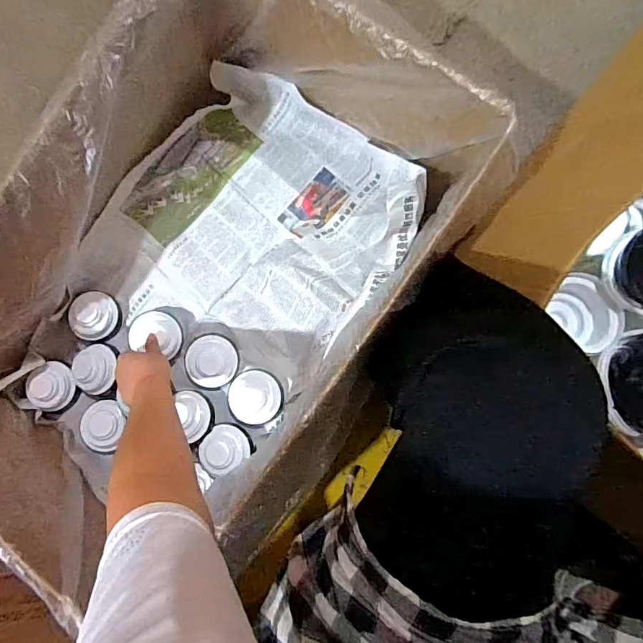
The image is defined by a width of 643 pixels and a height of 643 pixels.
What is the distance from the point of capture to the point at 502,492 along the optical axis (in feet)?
1.923

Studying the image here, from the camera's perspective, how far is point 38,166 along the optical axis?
18.61 inches

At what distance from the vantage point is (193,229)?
27.98 inches

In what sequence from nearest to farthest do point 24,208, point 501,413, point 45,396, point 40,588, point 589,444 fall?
point 40,588, point 24,208, point 589,444, point 501,413, point 45,396

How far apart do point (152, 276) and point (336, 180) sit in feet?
1.091

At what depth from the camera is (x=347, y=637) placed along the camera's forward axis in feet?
1.135

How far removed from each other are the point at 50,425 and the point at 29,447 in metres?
0.077

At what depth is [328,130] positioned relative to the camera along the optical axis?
718mm

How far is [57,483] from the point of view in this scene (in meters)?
0.545

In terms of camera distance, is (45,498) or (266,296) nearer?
(45,498)

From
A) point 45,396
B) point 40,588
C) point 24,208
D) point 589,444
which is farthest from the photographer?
point 45,396

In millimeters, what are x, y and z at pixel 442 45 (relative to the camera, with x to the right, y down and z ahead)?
(189, -466, 820)

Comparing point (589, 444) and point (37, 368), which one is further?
point (37, 368)

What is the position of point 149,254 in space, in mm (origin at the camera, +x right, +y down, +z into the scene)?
(-291, -111, 707)

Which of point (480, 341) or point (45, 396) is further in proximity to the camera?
point (45, 396)

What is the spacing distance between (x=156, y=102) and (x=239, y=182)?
17.0cm

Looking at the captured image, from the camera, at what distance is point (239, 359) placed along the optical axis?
0.712 meters

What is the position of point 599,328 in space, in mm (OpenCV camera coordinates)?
(266, 8, 501)

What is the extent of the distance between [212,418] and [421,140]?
1.604 ft

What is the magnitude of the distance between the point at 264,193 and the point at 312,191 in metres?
0.076

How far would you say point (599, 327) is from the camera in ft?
1.644

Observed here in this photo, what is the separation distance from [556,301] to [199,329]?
47.7cm

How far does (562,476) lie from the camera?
0.551 metres
